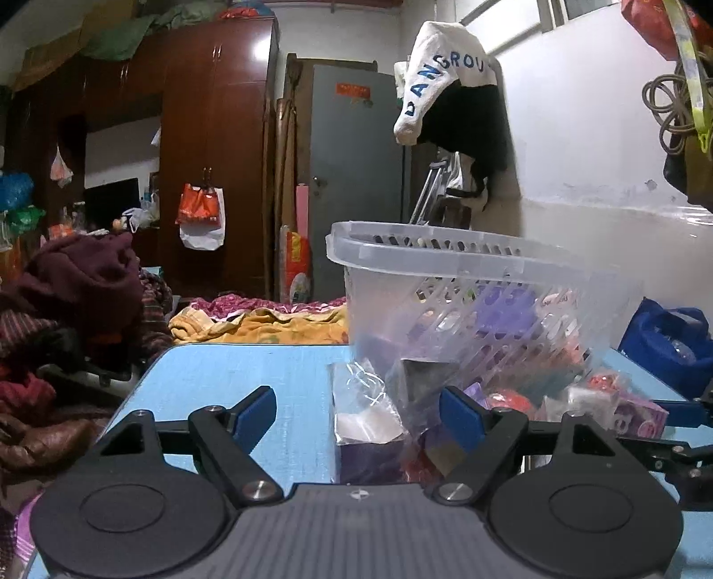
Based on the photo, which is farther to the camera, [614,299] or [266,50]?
[266,50]

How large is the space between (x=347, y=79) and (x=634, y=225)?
2423mm

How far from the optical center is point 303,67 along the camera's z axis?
2.22 m

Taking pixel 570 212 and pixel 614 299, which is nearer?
pixel 614 299

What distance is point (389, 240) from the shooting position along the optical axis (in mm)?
355

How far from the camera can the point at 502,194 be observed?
123.0cm

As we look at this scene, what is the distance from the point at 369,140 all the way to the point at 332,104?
42.5 centimetres

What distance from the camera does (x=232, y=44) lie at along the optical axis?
165.0 cm

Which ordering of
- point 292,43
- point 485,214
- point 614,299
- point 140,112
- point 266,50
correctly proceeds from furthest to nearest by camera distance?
point 292,43 > point 140,112 > point 266,50 > point 485,214 > point 614,299

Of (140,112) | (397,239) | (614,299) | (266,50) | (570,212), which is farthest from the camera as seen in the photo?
(140,112)

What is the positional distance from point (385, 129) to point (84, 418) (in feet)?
8.80

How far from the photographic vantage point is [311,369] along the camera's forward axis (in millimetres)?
308

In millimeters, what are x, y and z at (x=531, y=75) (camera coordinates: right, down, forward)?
(670, -920, 884)

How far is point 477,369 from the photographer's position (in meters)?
0.23

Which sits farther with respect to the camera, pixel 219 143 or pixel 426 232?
pixel 219 143

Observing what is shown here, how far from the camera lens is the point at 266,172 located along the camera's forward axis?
2152 mm

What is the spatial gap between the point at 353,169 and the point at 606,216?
82.55 inches

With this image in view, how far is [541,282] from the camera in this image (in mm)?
194

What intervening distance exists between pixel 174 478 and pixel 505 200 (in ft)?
4.68

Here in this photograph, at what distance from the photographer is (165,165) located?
1904mm

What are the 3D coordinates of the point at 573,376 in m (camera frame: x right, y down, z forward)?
(0.196, 0.054, 0.249)

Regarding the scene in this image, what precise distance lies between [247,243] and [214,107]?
1047 millimetres

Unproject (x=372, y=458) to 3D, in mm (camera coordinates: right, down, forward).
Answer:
(7, 64, 139)
